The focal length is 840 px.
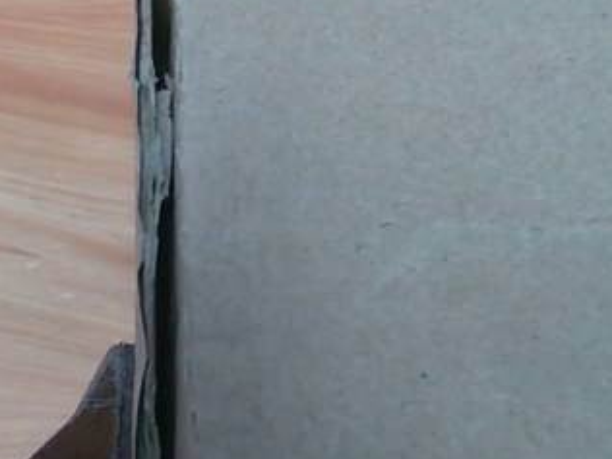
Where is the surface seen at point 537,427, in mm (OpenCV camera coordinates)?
(16, 14, 63)

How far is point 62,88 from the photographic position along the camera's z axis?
288 millimetres

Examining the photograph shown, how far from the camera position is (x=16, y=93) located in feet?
0.931

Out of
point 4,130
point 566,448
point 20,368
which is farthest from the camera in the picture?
point 4,130

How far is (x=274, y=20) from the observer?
0.077 metres

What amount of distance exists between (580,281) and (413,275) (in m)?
0.013

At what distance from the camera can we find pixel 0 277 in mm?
258

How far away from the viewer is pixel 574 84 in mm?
78

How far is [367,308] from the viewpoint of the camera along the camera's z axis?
65 millimetres

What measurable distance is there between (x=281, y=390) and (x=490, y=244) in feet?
0.069

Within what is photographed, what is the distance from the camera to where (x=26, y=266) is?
0.858ft

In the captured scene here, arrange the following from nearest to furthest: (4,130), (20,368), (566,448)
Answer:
(566,448)
(20,368)
(4,130)

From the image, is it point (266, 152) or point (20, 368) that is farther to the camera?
point (20, 368)

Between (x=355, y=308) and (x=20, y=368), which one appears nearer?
(x=355, y=308)

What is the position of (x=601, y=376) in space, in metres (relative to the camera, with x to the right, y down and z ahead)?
(0.021, 0.011, 0.066)

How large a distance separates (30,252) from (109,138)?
0.161ft

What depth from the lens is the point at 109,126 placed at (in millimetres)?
285

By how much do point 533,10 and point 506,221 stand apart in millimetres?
23

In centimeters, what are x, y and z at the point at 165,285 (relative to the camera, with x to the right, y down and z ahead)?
(-1.2, 0.5, 6.7)

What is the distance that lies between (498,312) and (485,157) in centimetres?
1.4

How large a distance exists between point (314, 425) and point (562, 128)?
0.034m

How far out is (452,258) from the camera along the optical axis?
6.8cm

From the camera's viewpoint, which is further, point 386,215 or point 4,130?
point 4,130
